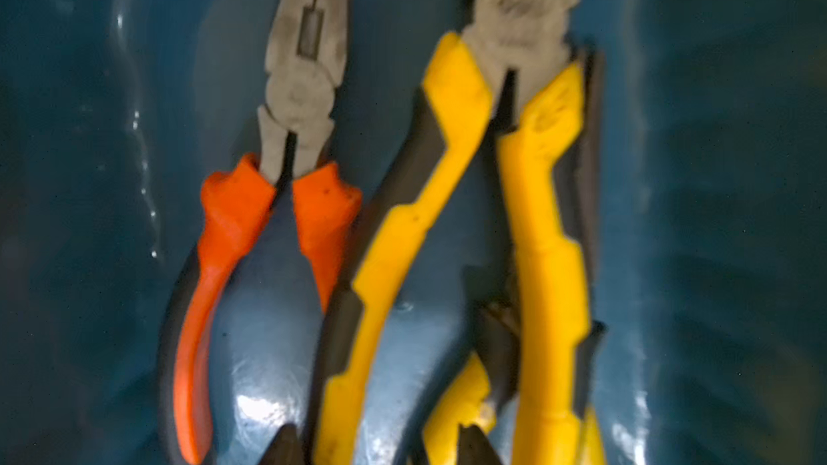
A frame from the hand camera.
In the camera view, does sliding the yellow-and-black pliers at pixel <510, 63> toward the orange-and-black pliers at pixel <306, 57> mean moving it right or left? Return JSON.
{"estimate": "left"}

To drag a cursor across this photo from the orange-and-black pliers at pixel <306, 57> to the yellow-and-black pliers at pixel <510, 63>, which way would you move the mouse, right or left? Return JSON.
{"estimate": "right"}

